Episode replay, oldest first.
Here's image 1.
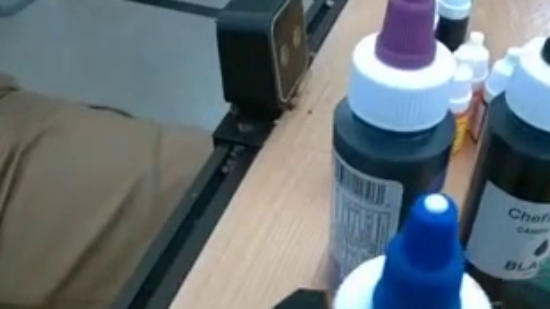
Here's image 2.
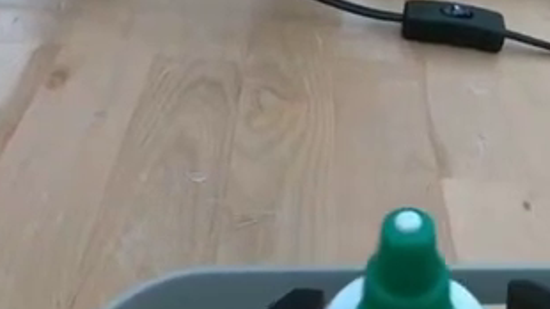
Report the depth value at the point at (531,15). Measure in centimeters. 36.6
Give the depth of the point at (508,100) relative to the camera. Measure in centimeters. 29.8
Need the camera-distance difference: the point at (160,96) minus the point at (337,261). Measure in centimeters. 7.4
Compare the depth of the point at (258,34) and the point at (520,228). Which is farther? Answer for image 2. point at (258,34)
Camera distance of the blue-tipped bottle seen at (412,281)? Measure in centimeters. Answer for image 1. 8.0
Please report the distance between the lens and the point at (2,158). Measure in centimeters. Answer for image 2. 25.8
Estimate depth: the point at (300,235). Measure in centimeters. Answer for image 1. 23.1
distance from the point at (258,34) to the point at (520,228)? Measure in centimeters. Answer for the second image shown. 18.2
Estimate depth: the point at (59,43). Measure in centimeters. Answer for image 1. 200.4
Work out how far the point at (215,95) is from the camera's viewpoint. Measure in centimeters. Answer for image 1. 175.8
